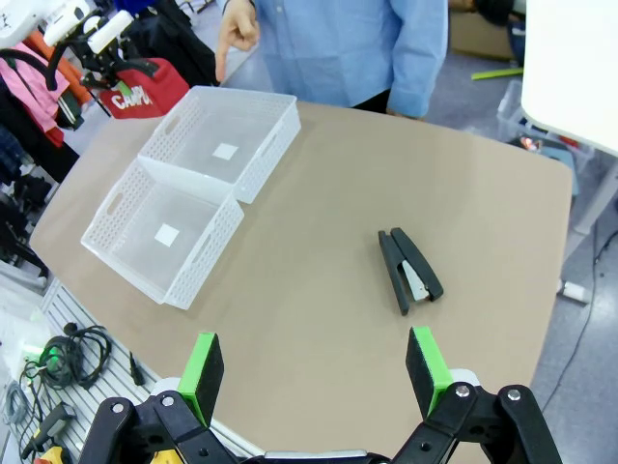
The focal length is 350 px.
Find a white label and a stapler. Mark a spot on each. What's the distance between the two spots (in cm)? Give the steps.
White label: at (166, 236), depth ≈ 63.3 cm
Stapler: at (404, 260), depth ≈ 46.5 cm
Gap across the image ≈ 40.2 cm
Depth gap = 63.3 - 46.5 = 16.8 cm
Distance = √(gap across the image² + depth gap²) = √(40.2² + 16.8²) = 43.6 cm
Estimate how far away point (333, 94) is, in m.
0.710
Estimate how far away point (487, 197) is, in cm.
49.6
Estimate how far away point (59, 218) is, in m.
0.790
